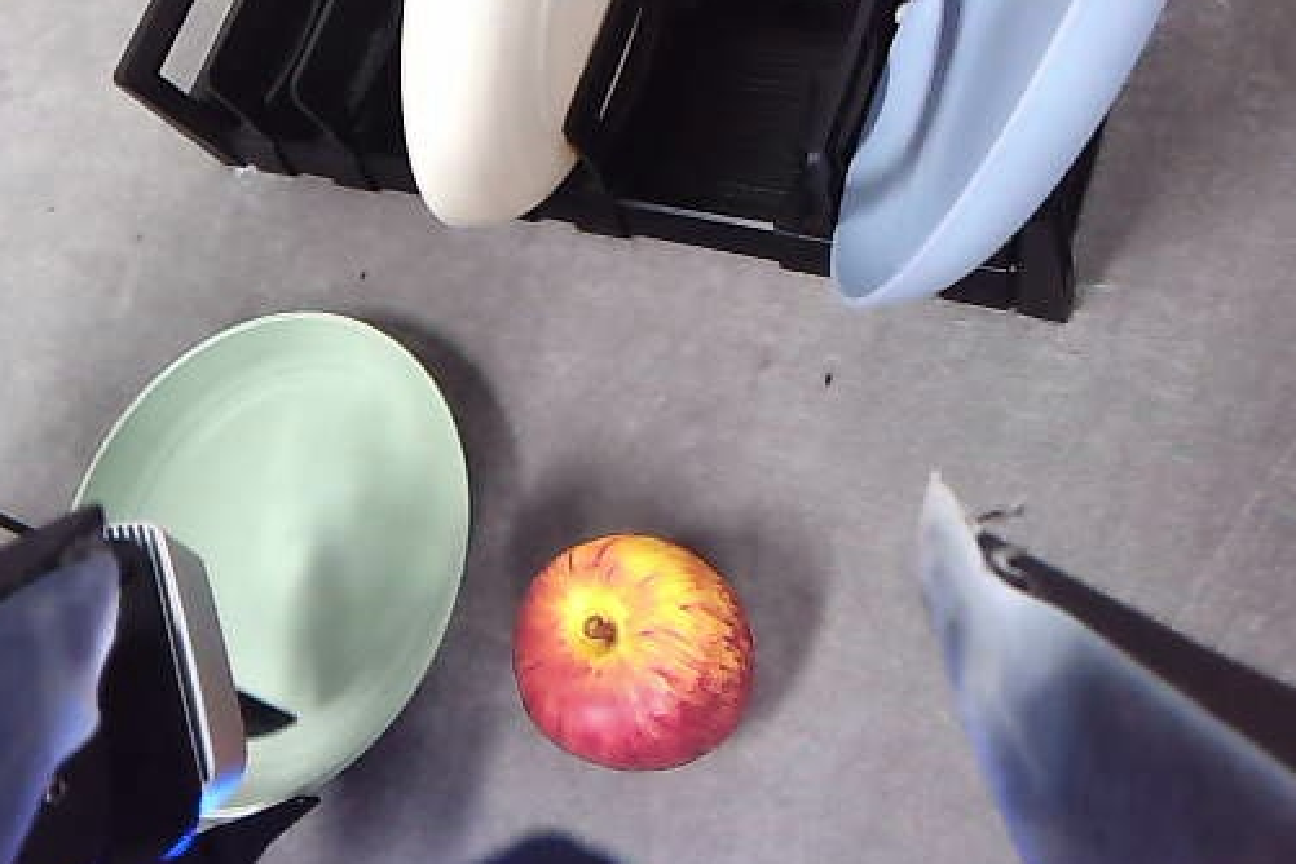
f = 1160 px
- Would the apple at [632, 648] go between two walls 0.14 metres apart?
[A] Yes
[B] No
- [A]
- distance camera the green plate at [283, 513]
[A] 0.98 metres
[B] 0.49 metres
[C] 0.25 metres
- [B]
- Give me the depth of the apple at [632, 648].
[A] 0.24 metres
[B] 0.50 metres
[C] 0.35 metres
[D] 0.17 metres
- [C]
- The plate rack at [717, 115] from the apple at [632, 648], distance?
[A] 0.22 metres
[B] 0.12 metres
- [A]
